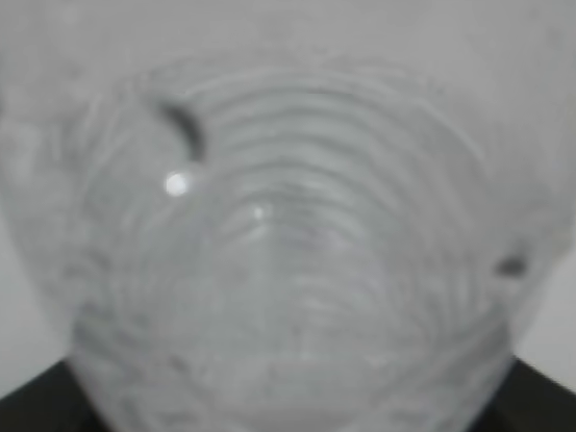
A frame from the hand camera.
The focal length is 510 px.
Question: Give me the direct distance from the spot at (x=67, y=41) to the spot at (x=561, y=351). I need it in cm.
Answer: About 45.6 cm, straight-line.

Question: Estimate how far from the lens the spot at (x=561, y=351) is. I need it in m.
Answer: Its depth is about 0.325 m.

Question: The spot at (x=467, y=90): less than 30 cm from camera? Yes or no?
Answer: no

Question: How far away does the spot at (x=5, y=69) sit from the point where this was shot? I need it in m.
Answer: I'd estimate 0.475 m.

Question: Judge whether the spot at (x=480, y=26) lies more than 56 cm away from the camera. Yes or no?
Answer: no

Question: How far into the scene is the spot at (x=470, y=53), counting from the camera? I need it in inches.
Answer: The camera is 15.0 in from the spot at (x=470, y=53).

